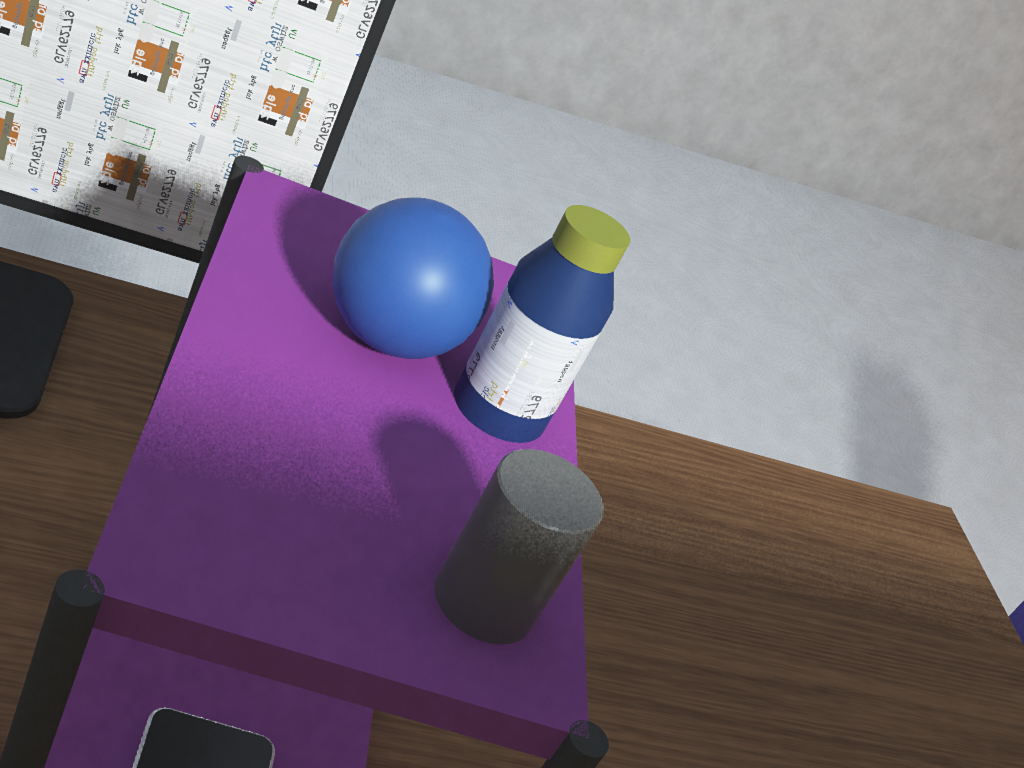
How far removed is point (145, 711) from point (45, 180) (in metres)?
0.366

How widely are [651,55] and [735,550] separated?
8.111 ft

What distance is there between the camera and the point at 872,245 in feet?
11.879

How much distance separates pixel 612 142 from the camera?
3.415 m

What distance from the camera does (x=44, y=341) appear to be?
956 millimetres

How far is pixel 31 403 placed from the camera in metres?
0.902

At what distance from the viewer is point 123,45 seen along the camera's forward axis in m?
0.815

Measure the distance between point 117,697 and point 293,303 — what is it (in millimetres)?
298

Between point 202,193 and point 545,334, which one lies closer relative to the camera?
point 545,334

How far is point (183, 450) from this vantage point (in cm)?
48.3

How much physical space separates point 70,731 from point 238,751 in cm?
9.3

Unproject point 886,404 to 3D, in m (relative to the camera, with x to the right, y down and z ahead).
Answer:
(0.847, 0.046, 2.903)

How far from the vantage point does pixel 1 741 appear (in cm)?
71.0

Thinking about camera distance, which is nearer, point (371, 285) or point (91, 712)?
point (371, 285)

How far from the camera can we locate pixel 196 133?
0.856 metres

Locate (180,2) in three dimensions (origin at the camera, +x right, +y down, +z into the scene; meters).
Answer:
(-0.207, -0.238, 0.801)
